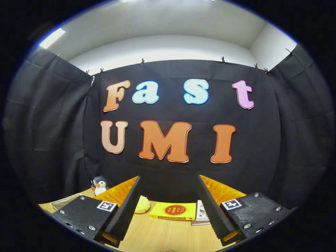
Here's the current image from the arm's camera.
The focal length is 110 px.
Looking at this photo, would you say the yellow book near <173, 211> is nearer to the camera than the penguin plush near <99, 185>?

Yes

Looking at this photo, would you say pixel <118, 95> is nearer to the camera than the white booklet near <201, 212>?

No

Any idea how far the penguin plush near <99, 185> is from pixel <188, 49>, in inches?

Just about 68.4 in.

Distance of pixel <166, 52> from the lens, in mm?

That's 1118 mm.

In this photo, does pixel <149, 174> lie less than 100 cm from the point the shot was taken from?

Yes

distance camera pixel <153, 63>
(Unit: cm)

It's roughly 95.8 cm from the lens.

